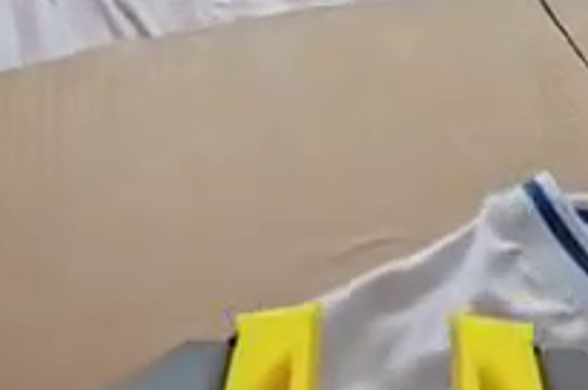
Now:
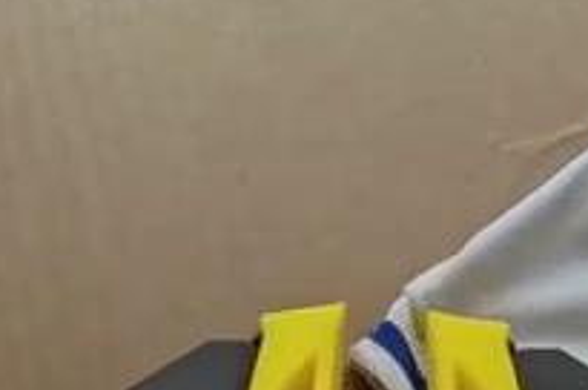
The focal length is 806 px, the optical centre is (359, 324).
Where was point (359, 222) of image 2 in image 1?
[202, 293]
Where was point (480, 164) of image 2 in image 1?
[294, 259]
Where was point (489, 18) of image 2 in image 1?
[327, 160]
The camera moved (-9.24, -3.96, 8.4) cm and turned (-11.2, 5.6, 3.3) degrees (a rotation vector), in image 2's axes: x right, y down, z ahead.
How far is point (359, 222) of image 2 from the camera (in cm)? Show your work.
Same point in image 1: (202, 293)
Lens distortion: small
Corrected for the turn = (202, 293) rotated by (11.2, -5.6, -3.3) degrees = (106, 141)
Shift in x = 106 - 359 = -253 px
Pixels from centre = 106 - 359 = -253 px
Depth = (focal length · move right - pixels from centre · move ahead) / shift = (806 · (-9.24) - (-253) · 8.4) / (-253) = (-7447.44 - (-2125.2)) / (-253) = -5322.24 / (-253) = 21.0 cm
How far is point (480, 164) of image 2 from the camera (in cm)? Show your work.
Same point in image 1: (294, 259)
Lens distortion: small
Corrected for the turn = (294, 259) rotated by (11.2, -5.6, -3.3) degrees = (201, 100)
Shift in x = 201 - 480 = -279 px
Pixels from centre = 201 - 359 = -158 px
Depth = (focal length · move right - pixels from centre · move ahead) / shift = (806 · (-9.24) - (-158) · 8.4) / (-279) = (-7447.44 - (-1327.2)) / (-279) = -6120.24 / (-279) = 21.9 cm
